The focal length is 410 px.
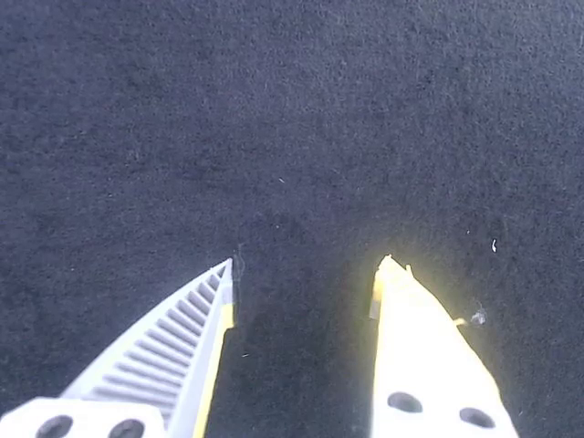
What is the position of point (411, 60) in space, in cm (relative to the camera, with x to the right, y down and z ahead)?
(5.6, -6.7, 18.1)

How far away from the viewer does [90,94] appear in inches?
5.58

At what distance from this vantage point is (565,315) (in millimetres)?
223

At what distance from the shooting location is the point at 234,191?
0.160 meters

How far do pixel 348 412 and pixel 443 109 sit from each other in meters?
0.142

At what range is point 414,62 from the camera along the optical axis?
18.2cm

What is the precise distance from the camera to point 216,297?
4.61 inches

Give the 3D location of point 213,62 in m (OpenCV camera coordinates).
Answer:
(-0.025, -0.056, 0.154)

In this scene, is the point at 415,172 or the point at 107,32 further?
the point at 415,172

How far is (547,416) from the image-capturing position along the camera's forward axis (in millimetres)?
224

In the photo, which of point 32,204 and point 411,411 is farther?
point 32,204

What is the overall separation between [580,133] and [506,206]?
62mm

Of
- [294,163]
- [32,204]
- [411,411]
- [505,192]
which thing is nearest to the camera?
[411,411]

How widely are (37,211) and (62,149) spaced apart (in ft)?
0.073

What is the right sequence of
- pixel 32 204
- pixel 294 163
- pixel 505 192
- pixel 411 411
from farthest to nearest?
pixel 505 192 → pixel 294 163 → pixel 32 204 → pixel 411 411

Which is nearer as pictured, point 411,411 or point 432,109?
point 411,411

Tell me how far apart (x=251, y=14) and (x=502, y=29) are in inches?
4.83

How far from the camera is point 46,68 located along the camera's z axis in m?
0.137

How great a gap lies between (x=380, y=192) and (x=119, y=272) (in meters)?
0.110

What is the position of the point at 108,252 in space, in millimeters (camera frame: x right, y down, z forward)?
(-61, 14, 147)

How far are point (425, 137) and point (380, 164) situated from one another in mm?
26

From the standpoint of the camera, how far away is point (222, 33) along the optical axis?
0.506ft

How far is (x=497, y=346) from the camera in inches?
8.19
